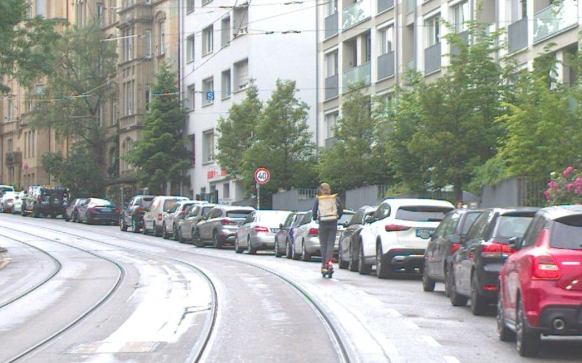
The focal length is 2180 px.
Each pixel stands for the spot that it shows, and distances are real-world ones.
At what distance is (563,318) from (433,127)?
45655 mm

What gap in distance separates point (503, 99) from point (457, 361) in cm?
4409

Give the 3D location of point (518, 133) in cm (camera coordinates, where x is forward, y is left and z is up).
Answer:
(6486, -678, 141)

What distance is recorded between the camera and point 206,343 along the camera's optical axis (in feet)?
76.0

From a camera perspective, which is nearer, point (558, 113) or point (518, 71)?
point (558, 113)

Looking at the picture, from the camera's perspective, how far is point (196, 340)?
77.2ft

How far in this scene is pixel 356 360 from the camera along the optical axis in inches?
795

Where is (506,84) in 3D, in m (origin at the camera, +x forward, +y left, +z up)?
(64.76, -6.40, 2.85)

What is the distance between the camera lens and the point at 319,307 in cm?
3029

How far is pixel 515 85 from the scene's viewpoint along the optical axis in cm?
6458

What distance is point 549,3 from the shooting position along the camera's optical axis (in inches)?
2734

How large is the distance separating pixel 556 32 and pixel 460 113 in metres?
7.33

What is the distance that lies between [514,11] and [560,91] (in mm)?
19146

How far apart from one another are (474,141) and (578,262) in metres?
42.6

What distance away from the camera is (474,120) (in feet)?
211

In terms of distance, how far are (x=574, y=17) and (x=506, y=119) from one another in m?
3.99

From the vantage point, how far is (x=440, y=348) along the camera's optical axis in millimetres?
22418

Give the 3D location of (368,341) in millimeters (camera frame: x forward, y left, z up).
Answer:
(23125, -818, -1687)

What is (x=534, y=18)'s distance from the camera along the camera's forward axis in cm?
7241
